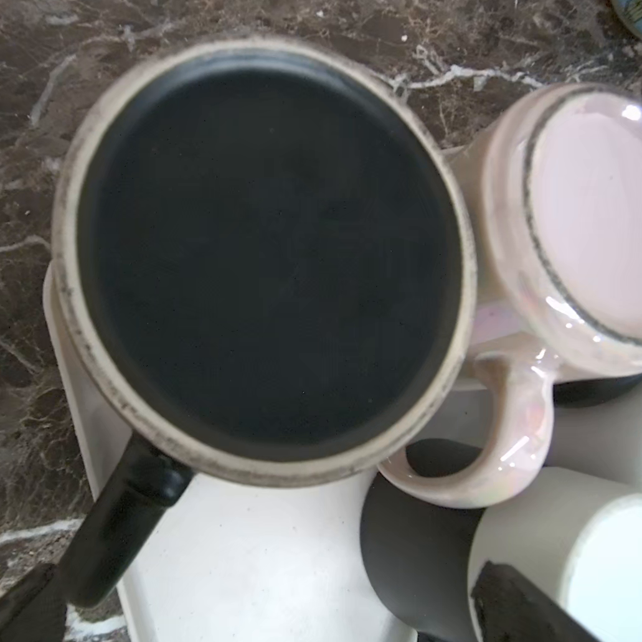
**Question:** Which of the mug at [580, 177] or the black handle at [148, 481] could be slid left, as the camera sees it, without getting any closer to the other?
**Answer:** the black handle

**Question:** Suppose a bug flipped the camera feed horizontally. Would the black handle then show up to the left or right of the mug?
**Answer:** right

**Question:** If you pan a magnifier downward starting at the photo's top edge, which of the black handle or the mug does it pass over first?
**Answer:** the mug

